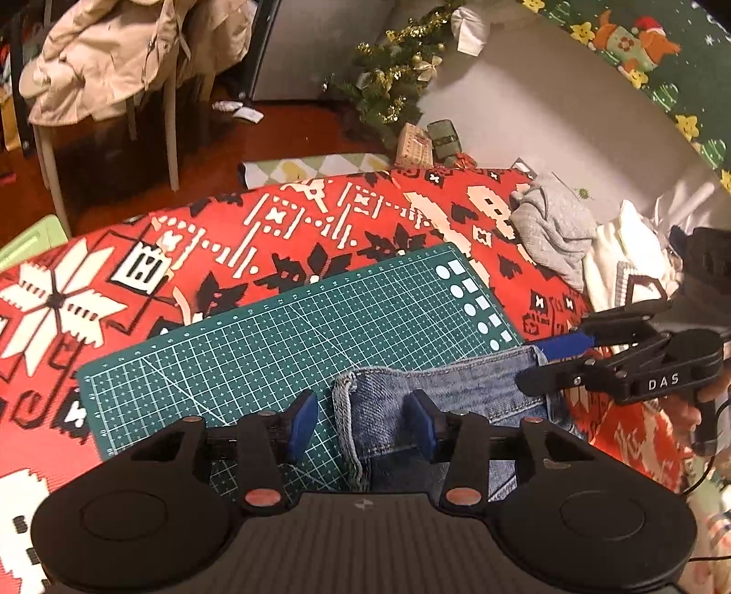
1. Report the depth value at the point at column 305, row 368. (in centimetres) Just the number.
17.6
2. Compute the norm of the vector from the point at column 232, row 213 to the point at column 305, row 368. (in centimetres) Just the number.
11.9
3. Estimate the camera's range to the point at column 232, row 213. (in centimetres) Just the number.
21.0
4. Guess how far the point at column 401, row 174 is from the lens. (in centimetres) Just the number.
31.0
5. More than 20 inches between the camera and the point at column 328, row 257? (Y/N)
N
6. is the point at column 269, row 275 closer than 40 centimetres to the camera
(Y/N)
Y
